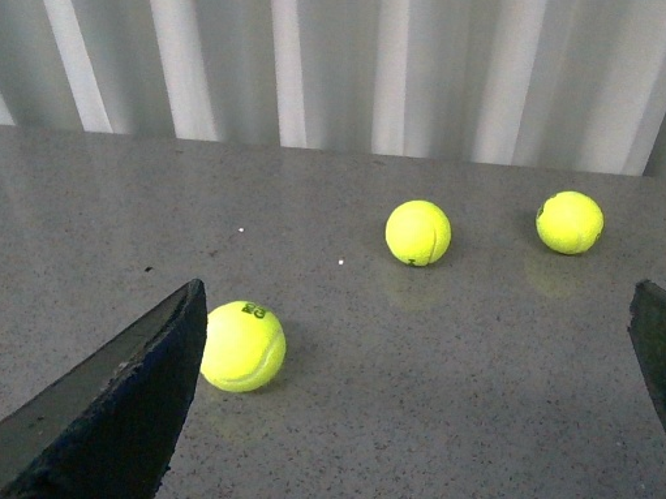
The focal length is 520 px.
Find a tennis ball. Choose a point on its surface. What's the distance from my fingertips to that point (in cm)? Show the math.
Where the fingertips would meet: pixel (412, 303), depth: about 10.2 cm
Tennis ball: pixel (244, 352), depth: about 37.6 cm
Forward = object depth - fingertip depth = 37.6 - 10.2 = 27.4 cm
Right of the fingertips: about -9.8 cm
Down from the fingertips: about 9.3 cm
Straight-line distance = sqrt(forward^2 + right^2 + down^2) = sqrt(27.4^2 + (-9.8)^2 + 9.3^2) = 30.5 cm
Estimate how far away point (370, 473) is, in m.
0.352
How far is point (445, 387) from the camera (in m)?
0.416
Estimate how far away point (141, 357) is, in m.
0.076
